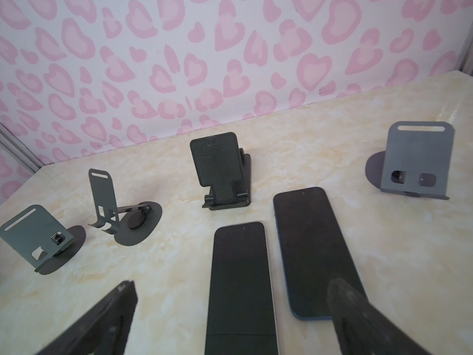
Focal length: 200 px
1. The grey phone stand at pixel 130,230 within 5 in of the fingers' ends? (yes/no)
no
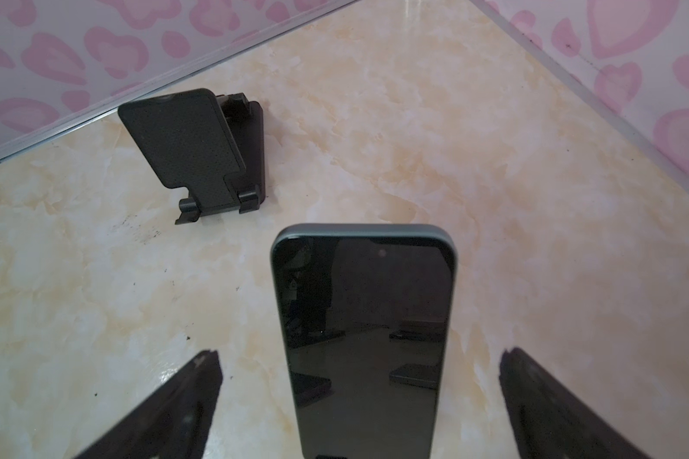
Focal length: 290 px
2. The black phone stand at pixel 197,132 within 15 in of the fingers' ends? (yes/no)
yes
